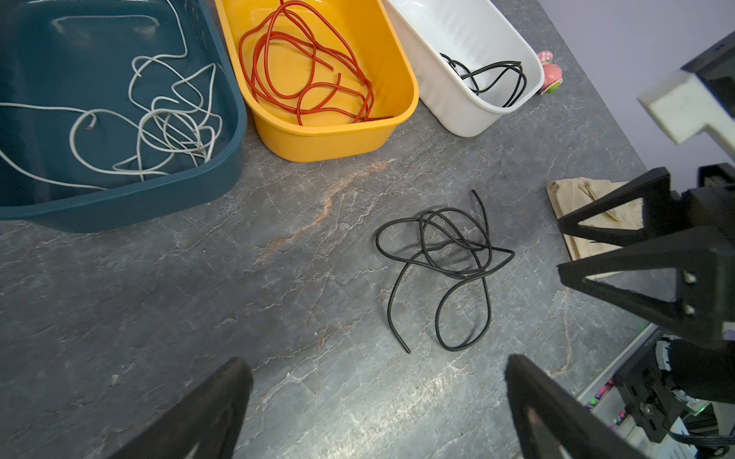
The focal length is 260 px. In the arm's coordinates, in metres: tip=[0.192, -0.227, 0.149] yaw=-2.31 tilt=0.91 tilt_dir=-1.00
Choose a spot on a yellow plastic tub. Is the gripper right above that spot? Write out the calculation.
Yellow plastic tub: at (327, 139)
Going straight down, the gripper lands at: (316, 356)
Error right in the image ≈ -0.011 m (measured in the arm's xy plane; from this camera angle, the point appears right of the landing spot)
Error up in the image ≈ 0.162 m
Image right, in the arm's axes = (cos(yaw), sin(yaw)) = (cos(-2.31), sin(-2.31)) = (-0.674, -0.739)
Image up, in the arm's axes = (-sin(yaw), cos(yaw)) = (0.739, -0.674)
Move = error right × image right + error up × image up = -0.011 × (-0.674, -0.739) + 0.162 × (0.739, -0.674) = (0.127, -0.101) m
Goal = tip + move = (0.192, -0.227) + (0.127, -0.101) = (0.319, -0.328) m
Length of the move = √(0.127² + (-0.101)²) = 0.162 m
Lined up (within 0.02 m)? 0.162 ≥ 0.02, so no
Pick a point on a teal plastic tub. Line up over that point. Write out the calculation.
Teal plastic tub: at (72, 43)
Going straight down, the gripper lands at: (316, 356)
Error right in the image ≈ -0.235 m
Error up in the image ≈ 0.239 m
Image right, in the arm's axes = (cos(yaw), sin(yaw)) = (cos(-2.31), sin(-2.31)) = (-0.674, -0.739)
Image up, in the arm's axes = (-sin(yaw), cos(yaw)) = (0.739, -0.674)
Move = error right × image right + error up × image up = -0.235 × (-0.674, -0.739) + 0.239 × (0.739, -0.674) = (0.335, 0.013) m
Goal = tip + move = (0.192, -0.227) + (0.335, 0.013) = (0.527, -0.214) m
Length of the move = √(0.335² + 0.013²) = 0.335 m
Lined up to begin with (within 0.02 m)? 0.335 ≥ 0.02, so no
